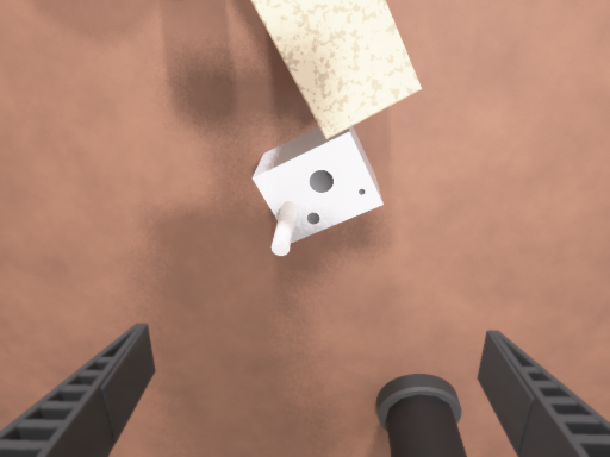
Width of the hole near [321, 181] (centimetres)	1.7 centimetres
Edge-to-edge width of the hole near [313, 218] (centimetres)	0.9 centimetres
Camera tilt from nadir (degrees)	29 deg
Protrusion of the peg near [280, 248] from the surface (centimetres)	5.5 centimetres
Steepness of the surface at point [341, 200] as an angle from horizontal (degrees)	0 deg
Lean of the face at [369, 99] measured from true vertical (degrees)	90 deg
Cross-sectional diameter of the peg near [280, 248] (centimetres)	1.1 centimetres
